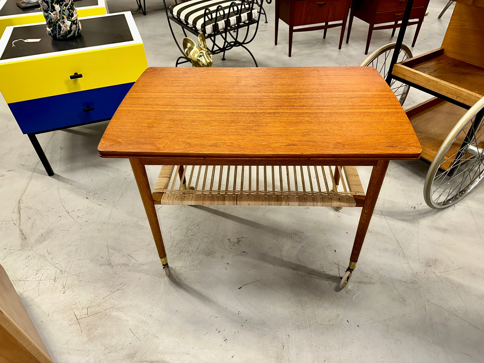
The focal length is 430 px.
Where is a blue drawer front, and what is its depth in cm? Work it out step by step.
Position in the image: (68, 108)
Edges: (16, 119), (133, 84)
Span in pixels = √((133 − 16)² + (119 − 84)²) = 122 px
True span ≈ 53.1 cm
Distance from the camera = focal length × true span / span in pixels = 430 × 53.1 / 122 = 187.2 cm
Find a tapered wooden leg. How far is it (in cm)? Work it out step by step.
Position in the image: (365, 215)
Edges: (342, 288), (383, 160)
Span in pixels = √((383 − 342)² + (288 − 160)²) = 134 px
True span ≈ 40.8 cm
Distance from the camera = focal length × true span / span in pixels = 430 × 40.8 / 134 = 130.9 cm
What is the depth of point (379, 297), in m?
1.505
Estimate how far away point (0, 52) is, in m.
1.770
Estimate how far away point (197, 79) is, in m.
1.425
